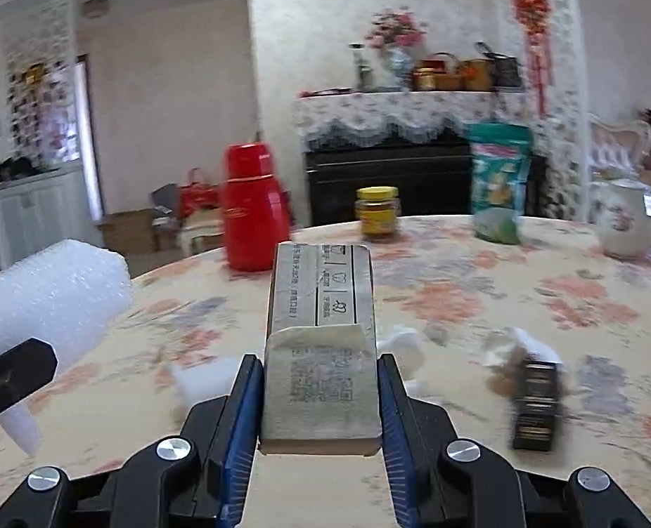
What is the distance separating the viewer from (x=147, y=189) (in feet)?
13.043

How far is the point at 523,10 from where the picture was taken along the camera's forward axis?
225.4 centimetres

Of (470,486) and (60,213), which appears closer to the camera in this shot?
(470,486)

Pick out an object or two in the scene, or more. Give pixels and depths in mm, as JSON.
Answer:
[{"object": "dark box", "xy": [535, 406], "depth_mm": 294}, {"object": "carton", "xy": [321, 352], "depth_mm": 107}]

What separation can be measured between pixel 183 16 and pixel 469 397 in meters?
4.250

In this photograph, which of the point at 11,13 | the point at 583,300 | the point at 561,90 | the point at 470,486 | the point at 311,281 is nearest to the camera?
the point at 470,486

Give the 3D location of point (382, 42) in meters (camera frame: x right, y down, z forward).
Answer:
(0.362, -1.401, 2.479)

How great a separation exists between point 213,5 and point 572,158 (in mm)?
3364

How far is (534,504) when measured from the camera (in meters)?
0.063

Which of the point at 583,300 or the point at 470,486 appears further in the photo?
the point at 583,300

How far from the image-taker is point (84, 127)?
370.7 cm

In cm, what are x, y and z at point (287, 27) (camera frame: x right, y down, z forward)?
(-24.3, -155.7, 255.4)

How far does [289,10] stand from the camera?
2520 mm

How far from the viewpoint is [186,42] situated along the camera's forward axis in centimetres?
358.3

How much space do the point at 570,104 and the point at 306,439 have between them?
2.610 metres

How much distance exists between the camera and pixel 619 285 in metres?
0.571

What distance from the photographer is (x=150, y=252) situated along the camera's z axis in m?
3.951

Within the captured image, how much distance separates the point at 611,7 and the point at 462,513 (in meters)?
4.087
